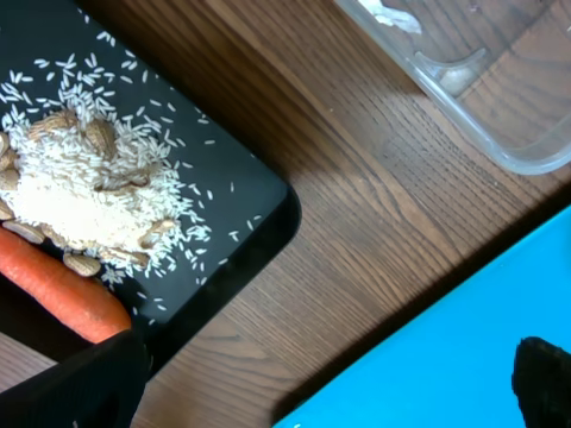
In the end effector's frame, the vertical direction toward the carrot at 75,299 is down.
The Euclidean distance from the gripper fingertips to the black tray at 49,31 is 22.1 centimeters.
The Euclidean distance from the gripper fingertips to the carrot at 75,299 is 21.6 centimeters.
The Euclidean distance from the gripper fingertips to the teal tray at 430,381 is 24.7 centimeters.
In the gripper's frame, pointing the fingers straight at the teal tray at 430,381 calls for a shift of 7.8 centimeters right and 18.3 centimeters down.
